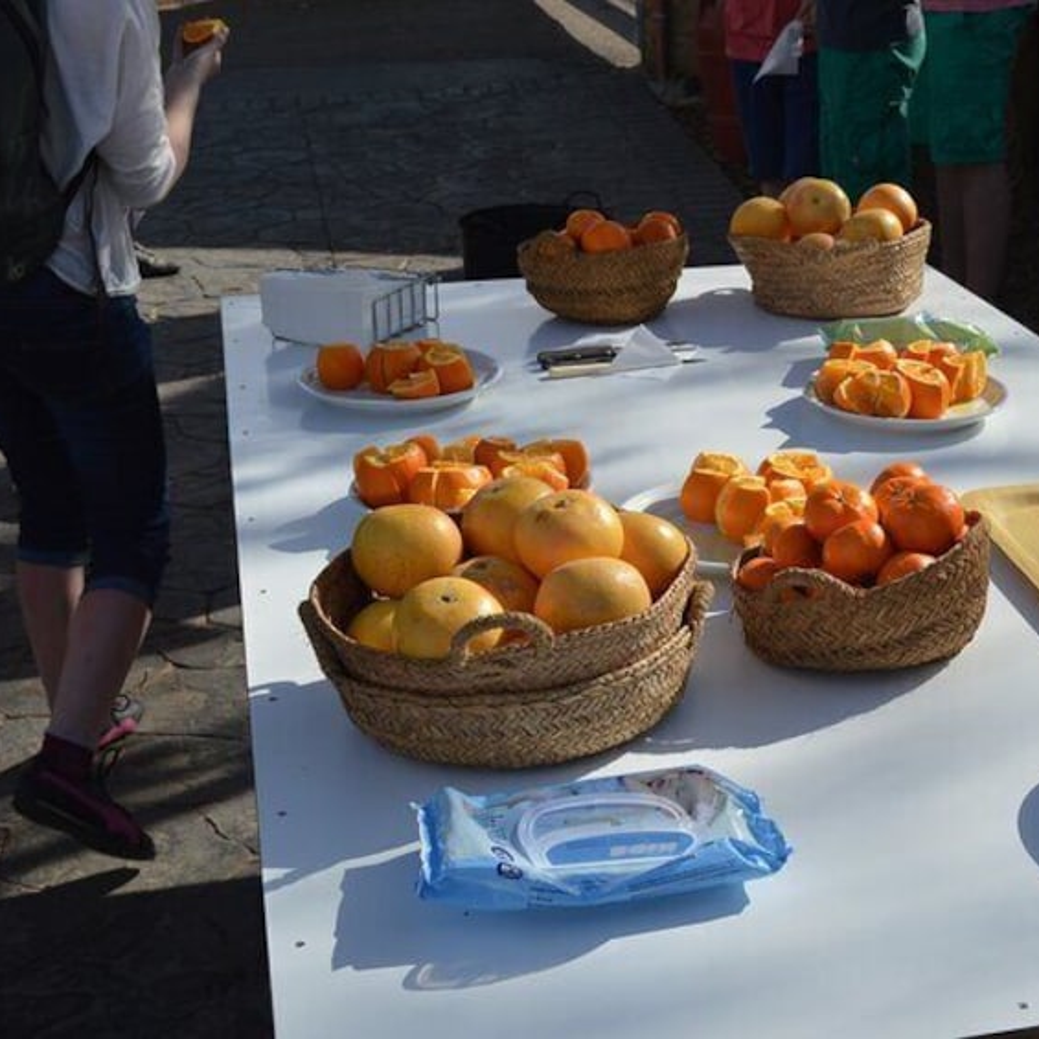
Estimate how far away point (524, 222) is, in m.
4.316
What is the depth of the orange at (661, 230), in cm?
334.8
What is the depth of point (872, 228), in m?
3.258
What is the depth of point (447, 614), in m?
1.793
